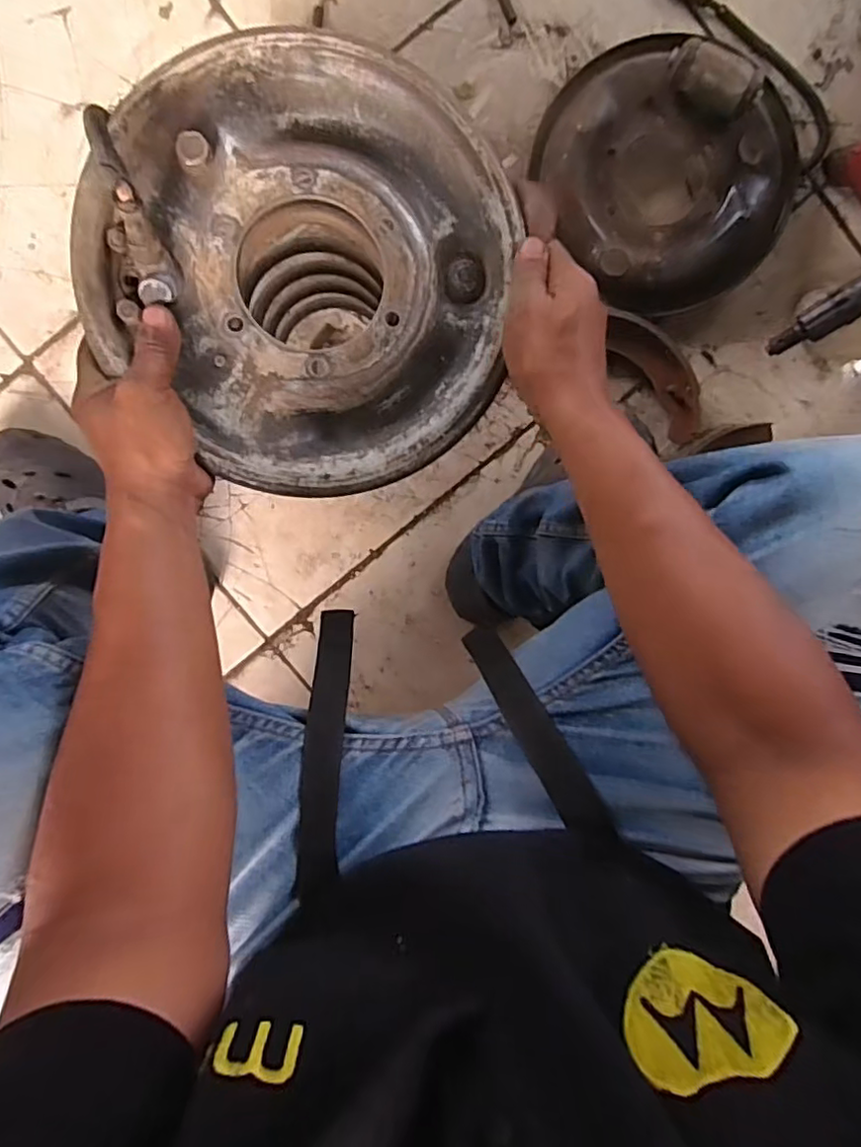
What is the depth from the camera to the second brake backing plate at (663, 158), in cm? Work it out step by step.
Edges: (662, 33), (662, 316)
Physical size parallel to the image plane ≈ 29.8 cm
Size in pixels = 316 - 33 = 283 px
Focal length ≈ 630 px
Depth = focal length × physical size / size in pixels = 630 × 29.8 / 283 = 66.3 cm
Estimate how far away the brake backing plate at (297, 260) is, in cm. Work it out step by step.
Edges: (297, 28), (297, 498)
Physical size parallel to the image plane ≈ 29.4 cm
Size in pixels = 498 - 28 = 470 px
Depth = focal length × physical size / size in pixels = 630 × 29.4 / 470 = 39.4 cm
